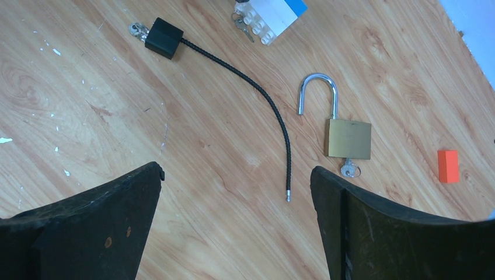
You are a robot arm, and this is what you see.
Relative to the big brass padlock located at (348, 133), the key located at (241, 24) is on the left in the image.
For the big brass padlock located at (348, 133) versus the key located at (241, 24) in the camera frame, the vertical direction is down.
